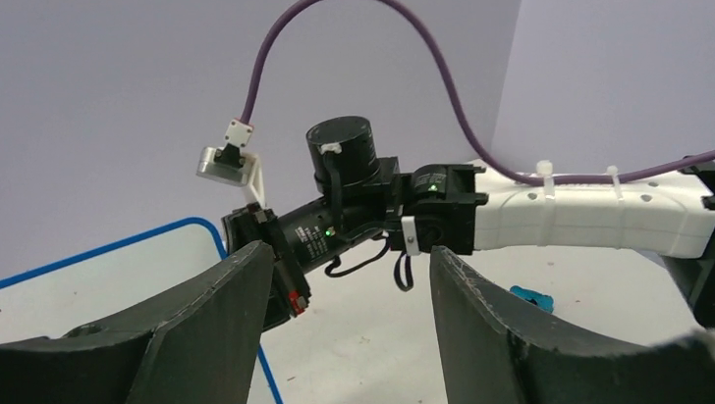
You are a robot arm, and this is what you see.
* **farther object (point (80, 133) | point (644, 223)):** Point (80, 133)
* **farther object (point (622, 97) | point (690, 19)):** Point (622, 97)
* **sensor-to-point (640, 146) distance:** 82.0 cm
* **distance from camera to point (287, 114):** 79.9 cm
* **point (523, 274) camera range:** 78.4 cm
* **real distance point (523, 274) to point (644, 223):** 48.3 cm
